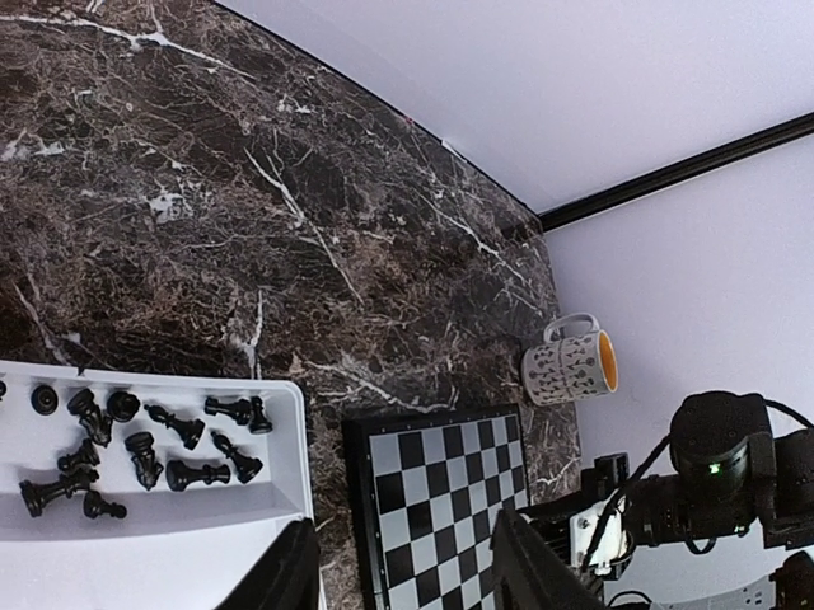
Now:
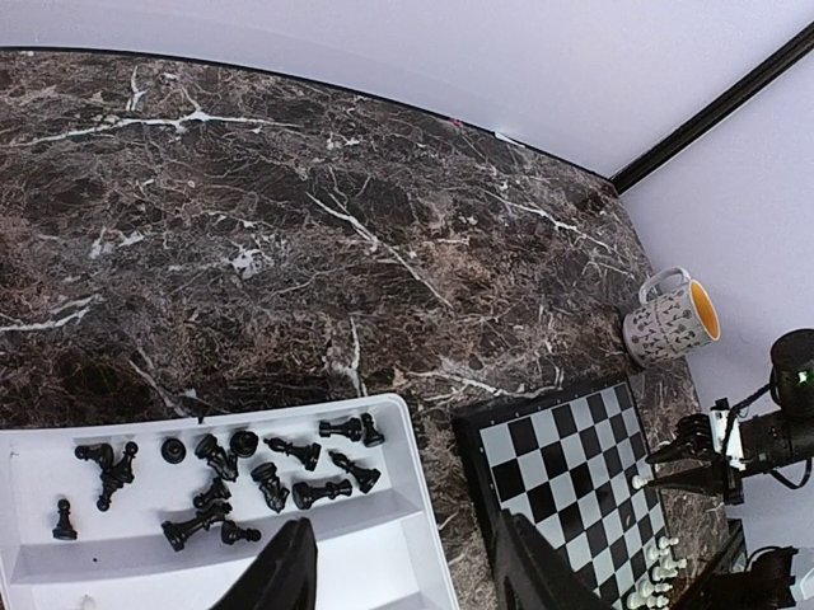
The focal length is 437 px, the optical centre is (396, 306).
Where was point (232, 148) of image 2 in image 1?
[181, 81]
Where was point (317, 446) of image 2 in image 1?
[200, 423]
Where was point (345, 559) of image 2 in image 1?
[214, 552]
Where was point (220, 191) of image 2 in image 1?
[157, 122]
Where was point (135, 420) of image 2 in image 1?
[8, 356]
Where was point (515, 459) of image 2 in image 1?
[400, 472]
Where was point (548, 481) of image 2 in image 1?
[429, 499]
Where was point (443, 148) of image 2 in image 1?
[390, 141]
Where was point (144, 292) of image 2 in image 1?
[48, 212]
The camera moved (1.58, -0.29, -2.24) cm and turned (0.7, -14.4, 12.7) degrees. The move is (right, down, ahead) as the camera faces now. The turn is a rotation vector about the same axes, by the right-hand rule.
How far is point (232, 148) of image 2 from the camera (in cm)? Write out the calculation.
Match in image 1: (181, 81)
Lens distortion: too large to triangulate
Estimated depth ≈ 36.0 cm
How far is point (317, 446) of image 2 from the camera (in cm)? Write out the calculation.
Match in image 1: (200, 423)
Lens distortion: too large to triangulate
Estimated depth ≈ 27.2 cm
